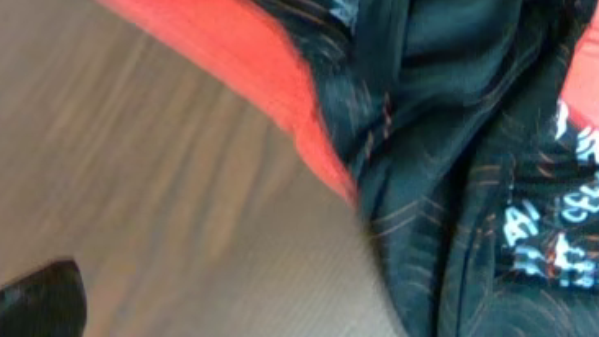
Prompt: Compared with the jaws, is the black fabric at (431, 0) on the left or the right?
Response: Right

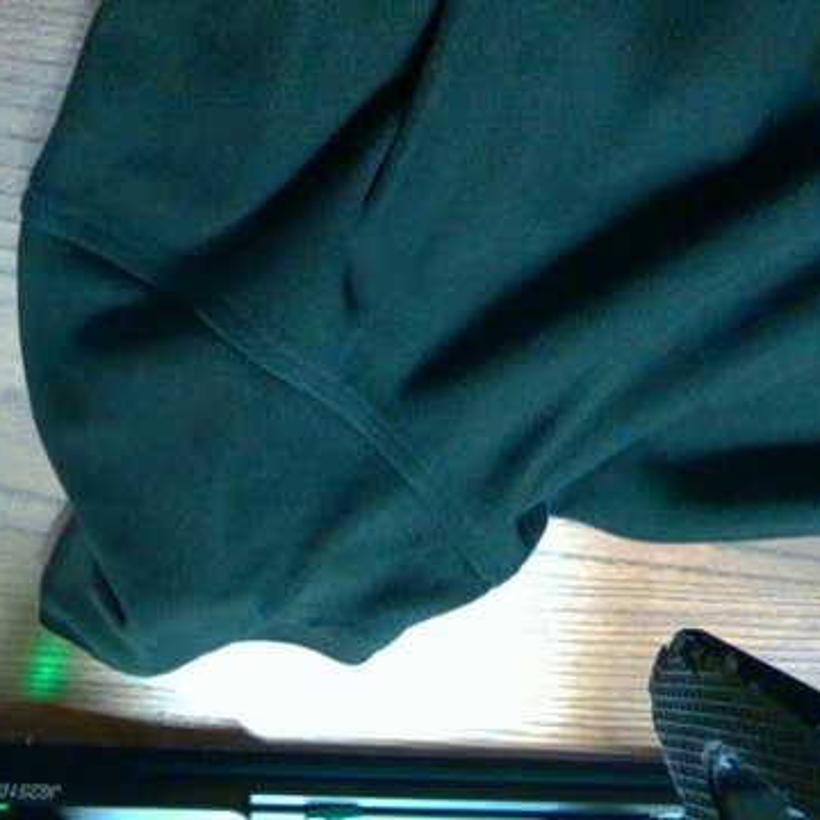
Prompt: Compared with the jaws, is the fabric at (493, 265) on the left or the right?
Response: Right

